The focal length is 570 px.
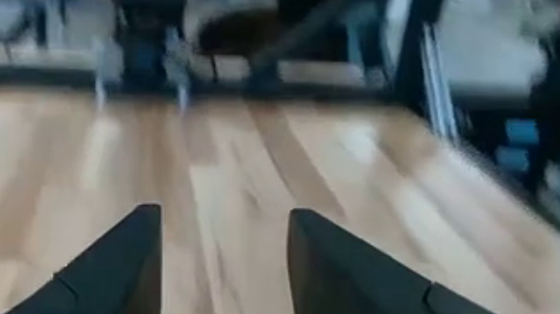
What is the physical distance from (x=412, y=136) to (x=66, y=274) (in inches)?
26.77

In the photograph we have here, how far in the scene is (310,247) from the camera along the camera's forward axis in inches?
3.70

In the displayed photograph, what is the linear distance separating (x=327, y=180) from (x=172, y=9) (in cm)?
29.9

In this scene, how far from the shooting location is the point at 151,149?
582mm

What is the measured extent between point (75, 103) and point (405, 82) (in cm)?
43.9

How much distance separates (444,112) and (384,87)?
0.097 meters

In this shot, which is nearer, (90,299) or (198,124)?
(90,299)

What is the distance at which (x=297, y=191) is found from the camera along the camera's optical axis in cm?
54.6

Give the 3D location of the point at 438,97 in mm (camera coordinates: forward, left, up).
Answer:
(757, -195, 75)

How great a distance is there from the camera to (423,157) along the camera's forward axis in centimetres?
66.8

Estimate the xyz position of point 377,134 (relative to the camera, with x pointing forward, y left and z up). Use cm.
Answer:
(71.4, -11.3, 2.7)

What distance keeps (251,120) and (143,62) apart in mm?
163

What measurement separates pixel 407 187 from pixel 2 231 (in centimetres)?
37.6

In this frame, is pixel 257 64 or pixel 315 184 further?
pixel 257 64

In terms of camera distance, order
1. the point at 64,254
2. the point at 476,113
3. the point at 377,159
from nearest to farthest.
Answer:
the point at 64,254, the point at 377,159, the point at 476,113

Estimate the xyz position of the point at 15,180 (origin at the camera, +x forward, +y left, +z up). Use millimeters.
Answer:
(480, 235, -22)

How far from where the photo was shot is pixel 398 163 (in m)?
0.641

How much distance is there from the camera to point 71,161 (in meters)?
0.529

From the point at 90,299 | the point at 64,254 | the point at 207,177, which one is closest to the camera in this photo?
the point at 90,299

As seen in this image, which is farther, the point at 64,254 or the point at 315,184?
the point at 315,184

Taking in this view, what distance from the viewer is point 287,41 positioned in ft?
2.501

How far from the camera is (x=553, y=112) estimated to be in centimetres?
88.0

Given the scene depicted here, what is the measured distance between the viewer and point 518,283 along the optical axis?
459mm
